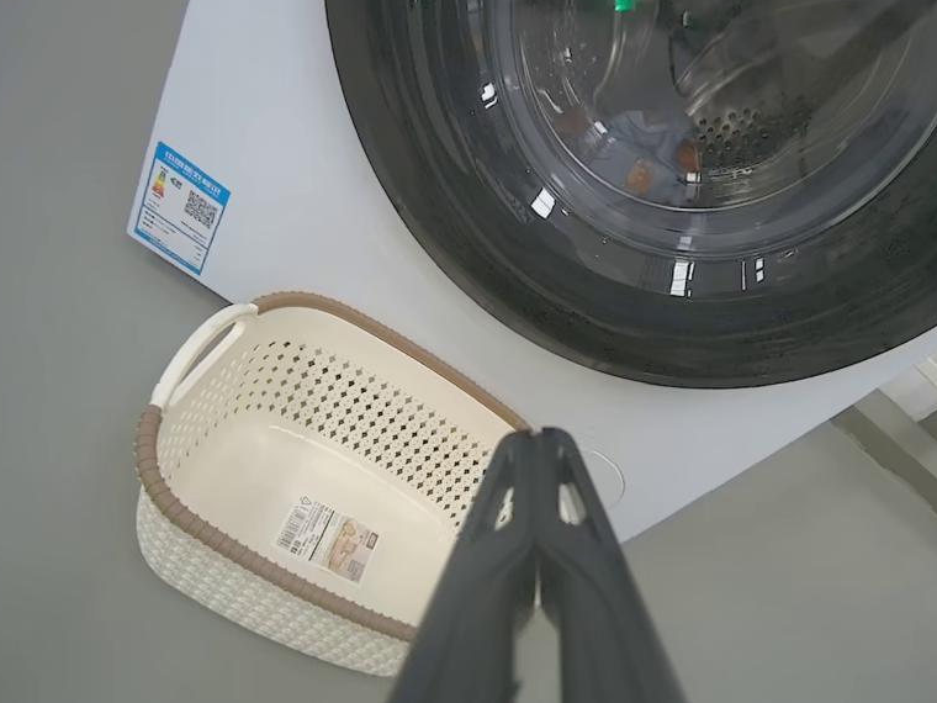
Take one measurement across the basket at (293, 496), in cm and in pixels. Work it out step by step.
Actual span ≈ 23.4 cm
Opposite edges: (230, 618), (382, 325)
Span in the image = √((382 − 230)² + (618 − 325)²) = 330 px
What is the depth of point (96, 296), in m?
0.504
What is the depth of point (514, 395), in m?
0.560
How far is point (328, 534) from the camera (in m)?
0.502
